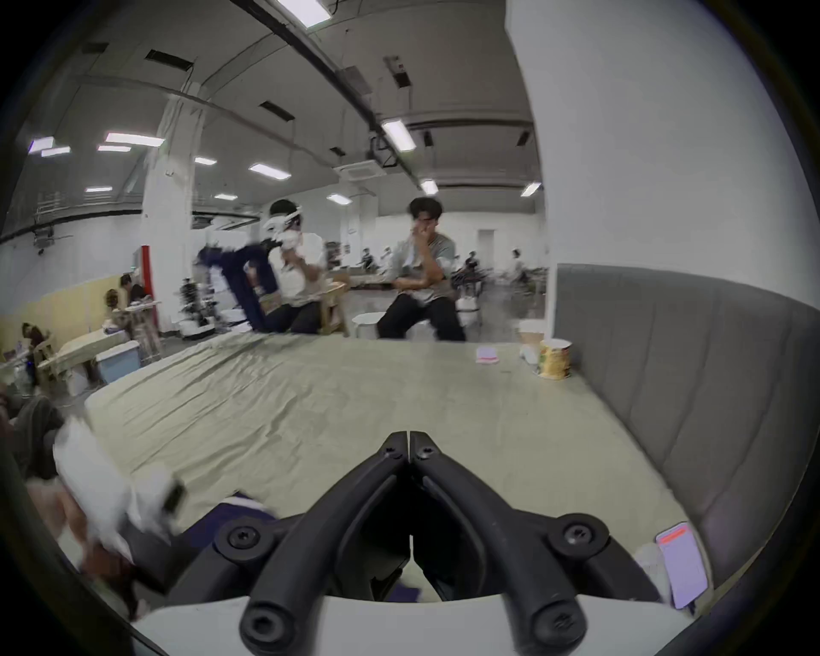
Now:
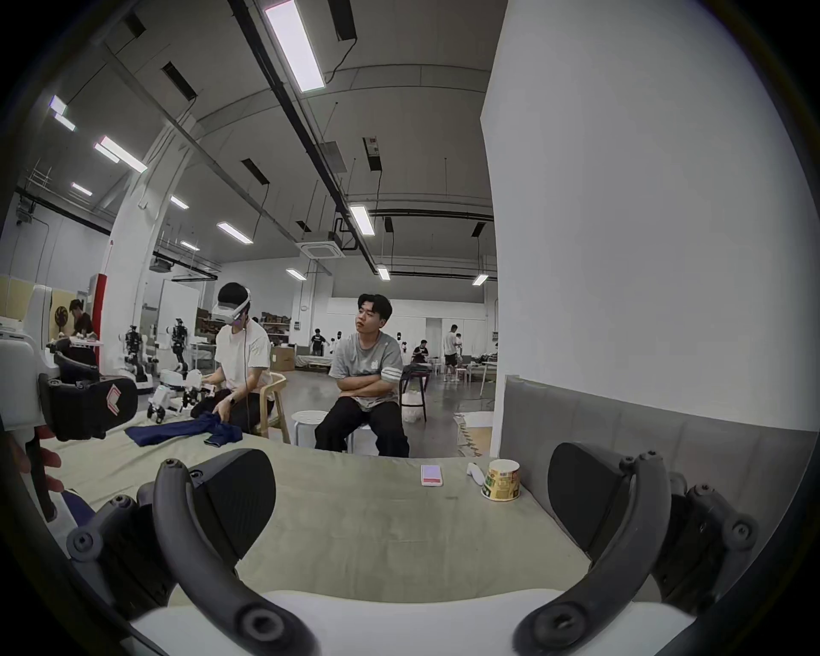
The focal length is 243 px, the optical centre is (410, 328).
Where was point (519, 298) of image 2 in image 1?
[566, 190]
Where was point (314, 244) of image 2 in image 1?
[352, 166]
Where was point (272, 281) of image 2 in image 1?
[315, 210]
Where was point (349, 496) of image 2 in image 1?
[409, 371]
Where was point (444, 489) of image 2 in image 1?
[498, 365]
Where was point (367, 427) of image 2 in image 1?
[424, 322]
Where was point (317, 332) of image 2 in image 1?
[366, 252]
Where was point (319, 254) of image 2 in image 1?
[360, 175]
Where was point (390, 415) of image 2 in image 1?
[446, 310]
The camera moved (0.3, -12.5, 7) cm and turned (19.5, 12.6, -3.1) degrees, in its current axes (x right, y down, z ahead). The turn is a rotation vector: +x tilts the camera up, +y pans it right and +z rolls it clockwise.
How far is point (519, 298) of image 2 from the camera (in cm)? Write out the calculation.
Match in image 1: (566, 190)
Lens distortion: too large to triangulate
Depth ≈ 114.7 cm
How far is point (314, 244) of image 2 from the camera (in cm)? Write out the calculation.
Match in image 1: (352, 166)
Lens distortion: too large to triangulate
Depth ≈ 534.7 cm
